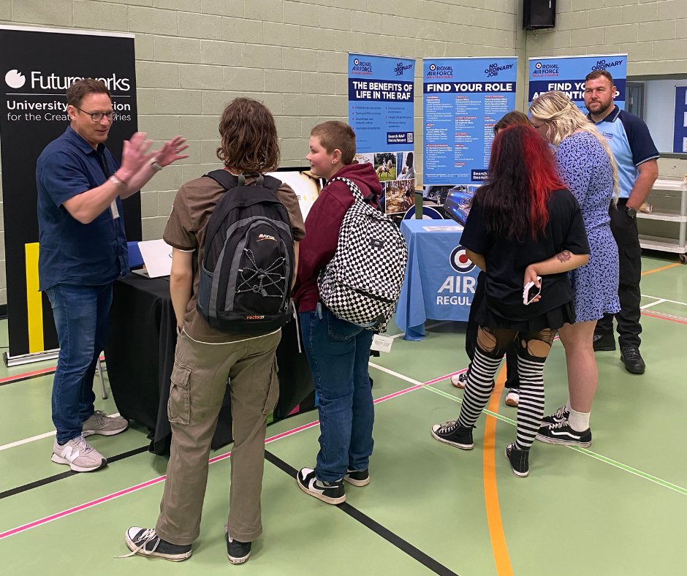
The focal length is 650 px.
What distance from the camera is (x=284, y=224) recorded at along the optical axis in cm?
188

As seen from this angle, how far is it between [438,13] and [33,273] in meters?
5.07

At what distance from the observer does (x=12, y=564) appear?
2076 mm

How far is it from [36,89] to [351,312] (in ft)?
8.68

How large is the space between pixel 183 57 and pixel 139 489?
3.75 meters

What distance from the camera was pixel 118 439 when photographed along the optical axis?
9.75 feet

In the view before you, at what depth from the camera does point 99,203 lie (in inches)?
92.1

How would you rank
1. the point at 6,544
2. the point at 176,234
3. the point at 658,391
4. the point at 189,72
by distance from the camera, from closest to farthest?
the point at 176,234, the point at 6,544, the point at 658,391, the point at 189,72

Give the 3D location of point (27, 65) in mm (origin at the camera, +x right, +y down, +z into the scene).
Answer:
(-1755, -1235, 3613)

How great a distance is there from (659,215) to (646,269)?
766mm

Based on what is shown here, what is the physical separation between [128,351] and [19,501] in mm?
751

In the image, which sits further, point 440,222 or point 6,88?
point 440,222

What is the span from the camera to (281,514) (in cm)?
236

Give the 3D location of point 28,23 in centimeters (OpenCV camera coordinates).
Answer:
(-213, -179, 440)

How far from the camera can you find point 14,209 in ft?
12.2

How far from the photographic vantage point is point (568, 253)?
2.39 meters

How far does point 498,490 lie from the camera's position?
2.52m

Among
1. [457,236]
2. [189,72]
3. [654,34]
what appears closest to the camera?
[457,236]

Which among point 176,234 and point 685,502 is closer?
point 176,234

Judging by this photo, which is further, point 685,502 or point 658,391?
point 658,391

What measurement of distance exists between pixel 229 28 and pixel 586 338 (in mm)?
4040

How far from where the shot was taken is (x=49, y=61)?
145 inches

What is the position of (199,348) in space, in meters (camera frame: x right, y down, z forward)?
(-0.42, 0.18, 1.89)
